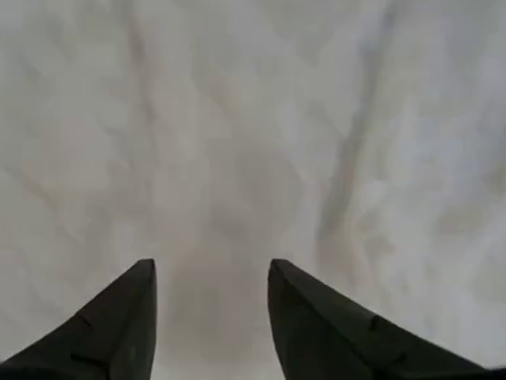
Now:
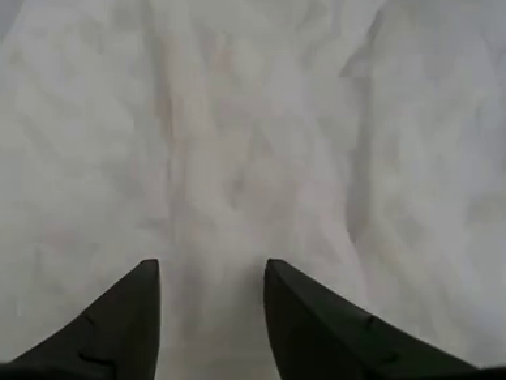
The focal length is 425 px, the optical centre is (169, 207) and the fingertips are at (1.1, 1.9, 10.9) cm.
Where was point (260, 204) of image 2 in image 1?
[246, 207]
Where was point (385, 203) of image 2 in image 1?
[362, 212]
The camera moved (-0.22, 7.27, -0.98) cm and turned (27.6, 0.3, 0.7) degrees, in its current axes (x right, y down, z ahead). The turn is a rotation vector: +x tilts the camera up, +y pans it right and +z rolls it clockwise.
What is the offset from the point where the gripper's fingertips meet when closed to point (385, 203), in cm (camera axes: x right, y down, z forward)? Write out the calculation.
In image 1: (362, 212)
Lens distortion: small
Without the rotation = (362, 212) rotated by (-27.6, -0.3, -0.7) degrees = (386, 432)
Shift in y = 432 - 203 = 229 px
Pixels from centre = 432 - 207 = 225 px
Depth = (focal length · move down - pixels from centre · move ahead) / shift = (425 · 7.27 - 225 · (-0.98)) / 229 = (3089.75 - (-220.5)) / 229 = 3310.25 / 229 = 14.5 cm
Right of the camera = (x - centre x) · depth / focal length = (385 - 169) · 14.5 / 425 = 7.4 cm
Down from the camera = (y - centre y) · depth / focal length = (203 - 207) · 14.5 / 425 = -0.1 cm
Offset = (right, down, depth) - fingertips = (7.4, -0.1, 14.5) - (1.1, 1.9, 10.9) = (6.3, -2.0, 3.6) cm
Would the fingertips close on that exact spot? no
